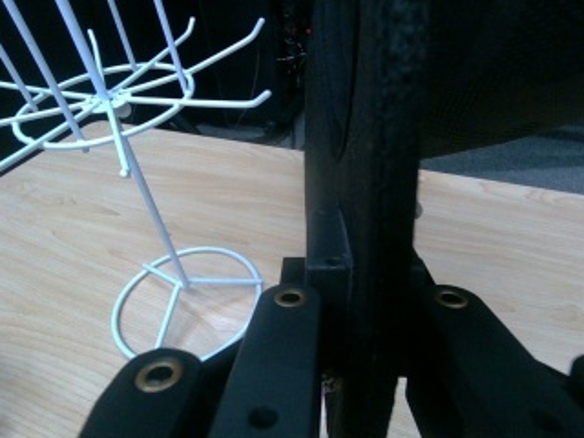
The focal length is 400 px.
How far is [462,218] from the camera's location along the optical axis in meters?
0.43

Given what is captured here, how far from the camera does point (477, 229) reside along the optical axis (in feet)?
1.35

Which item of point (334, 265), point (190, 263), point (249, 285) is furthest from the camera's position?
point (190, 263)

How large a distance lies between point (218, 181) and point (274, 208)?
0.10 meters

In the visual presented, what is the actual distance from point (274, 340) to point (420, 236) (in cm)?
37.4

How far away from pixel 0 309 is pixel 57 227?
0.385 feet

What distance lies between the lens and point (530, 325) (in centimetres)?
32.0

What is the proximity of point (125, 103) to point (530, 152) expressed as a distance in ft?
5.63

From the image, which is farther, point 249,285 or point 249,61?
point 249,61

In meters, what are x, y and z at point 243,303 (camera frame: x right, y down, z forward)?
(-0.044, 0.077, 0.363)

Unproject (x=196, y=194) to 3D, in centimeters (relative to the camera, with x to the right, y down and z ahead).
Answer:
(-12.0, -3.1, 50.3)

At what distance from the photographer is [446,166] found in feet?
5.08

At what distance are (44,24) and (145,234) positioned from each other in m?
0.86

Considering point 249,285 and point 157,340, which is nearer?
point 157,340

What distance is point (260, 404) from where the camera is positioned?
5.1cm

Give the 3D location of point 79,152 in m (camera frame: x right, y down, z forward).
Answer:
(-0.321, -0.101, 0.610)

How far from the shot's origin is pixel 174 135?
2.058 feet

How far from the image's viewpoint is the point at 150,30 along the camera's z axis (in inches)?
54.14

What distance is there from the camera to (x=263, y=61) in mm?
1526

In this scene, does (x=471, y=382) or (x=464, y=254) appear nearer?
(x=471, y=382)

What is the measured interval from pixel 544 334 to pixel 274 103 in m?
1.51

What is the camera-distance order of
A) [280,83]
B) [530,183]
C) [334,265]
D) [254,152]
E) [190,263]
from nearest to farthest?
[334,265], [190,263], [254,152], [530,183], [280,83]

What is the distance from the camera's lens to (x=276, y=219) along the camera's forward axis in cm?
45.0
